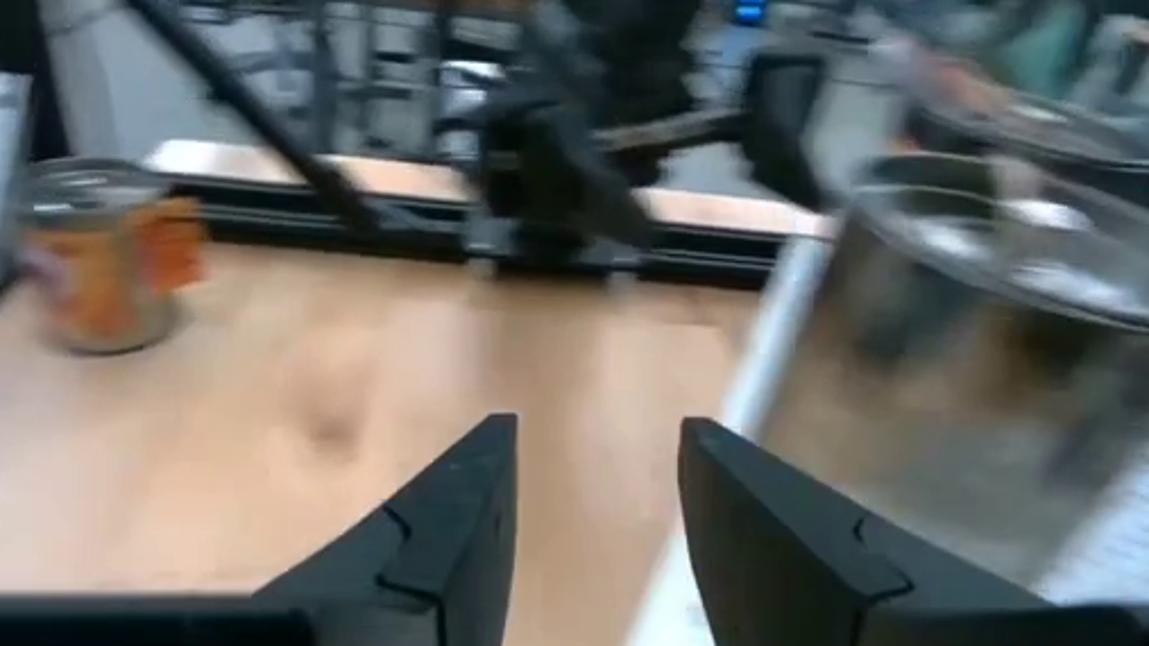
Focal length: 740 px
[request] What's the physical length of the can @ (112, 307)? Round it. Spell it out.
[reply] four inches
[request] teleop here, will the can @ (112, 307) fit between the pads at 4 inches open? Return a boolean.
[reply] true
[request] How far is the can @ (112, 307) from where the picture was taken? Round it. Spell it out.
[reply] sixteen inches
